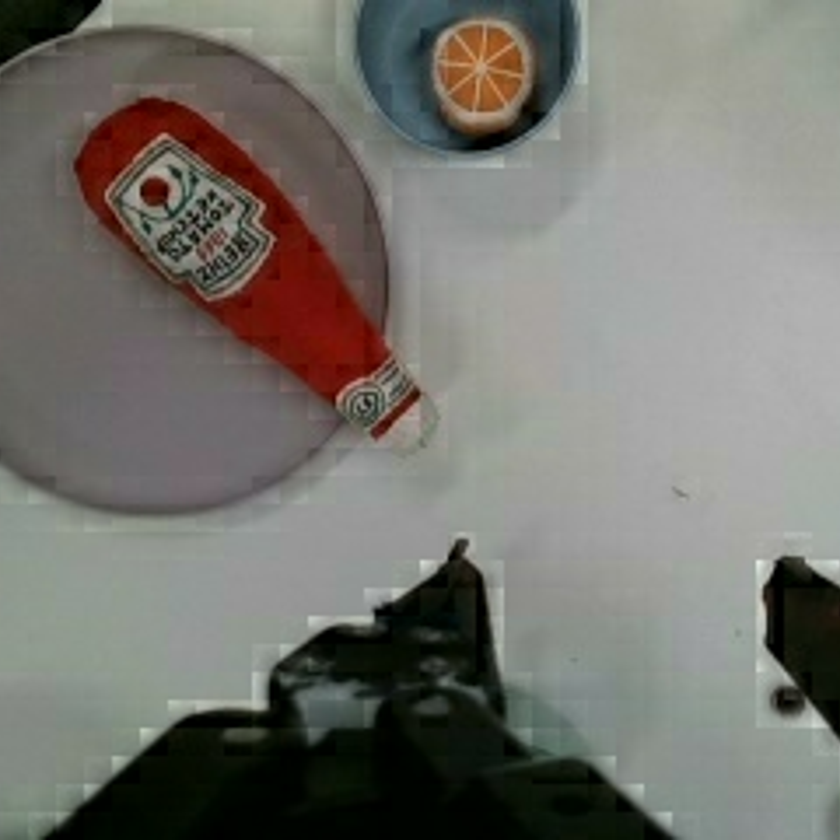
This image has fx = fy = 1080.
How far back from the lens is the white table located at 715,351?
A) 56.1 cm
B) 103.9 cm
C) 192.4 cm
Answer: A) 56.1 cm
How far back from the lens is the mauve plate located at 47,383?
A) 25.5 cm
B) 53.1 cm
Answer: B) 53.1 cm
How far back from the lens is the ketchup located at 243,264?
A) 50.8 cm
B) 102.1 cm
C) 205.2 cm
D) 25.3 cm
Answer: A) 50.8 cm
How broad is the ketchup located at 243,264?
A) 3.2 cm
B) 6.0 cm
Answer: B) 6.0 cm
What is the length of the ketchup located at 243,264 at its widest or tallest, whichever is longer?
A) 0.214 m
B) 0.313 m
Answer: A) 0.214 m
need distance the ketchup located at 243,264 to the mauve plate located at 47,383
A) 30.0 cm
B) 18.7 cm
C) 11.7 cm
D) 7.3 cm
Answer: C) 11.7 cm
